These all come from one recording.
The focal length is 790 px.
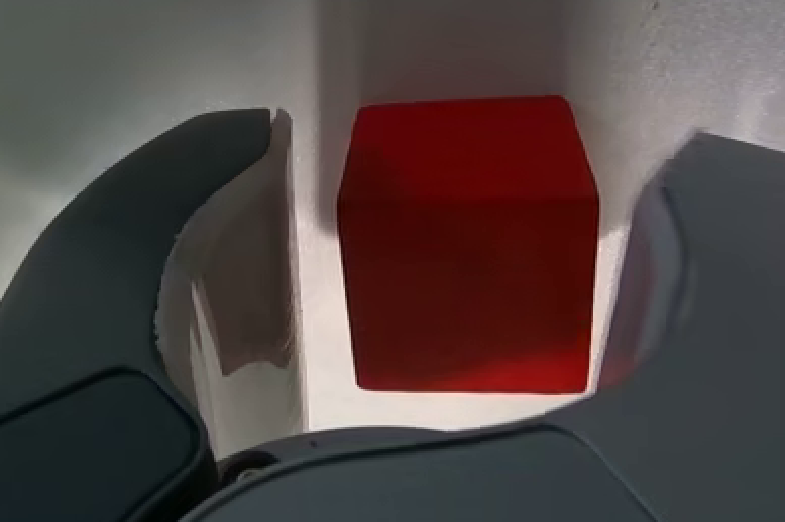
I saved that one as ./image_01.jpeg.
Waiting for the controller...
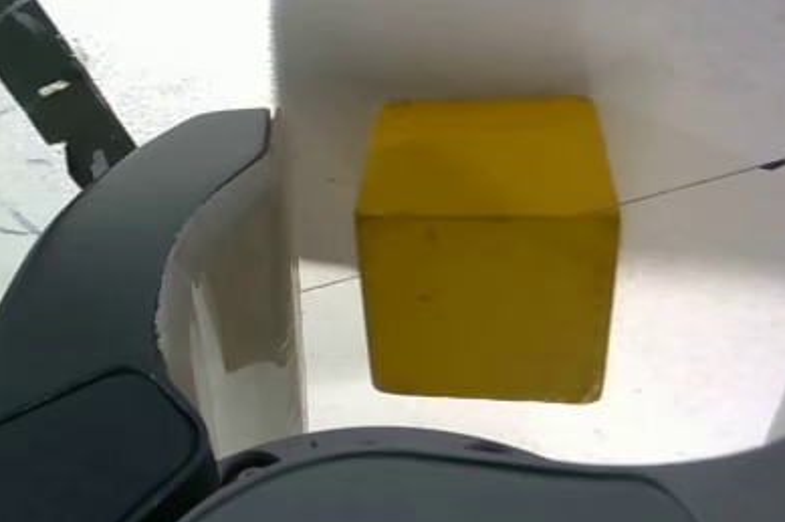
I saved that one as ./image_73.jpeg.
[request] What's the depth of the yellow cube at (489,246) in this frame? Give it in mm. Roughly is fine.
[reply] 123 mm.
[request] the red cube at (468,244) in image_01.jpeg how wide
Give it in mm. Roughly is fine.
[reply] 38 mm.
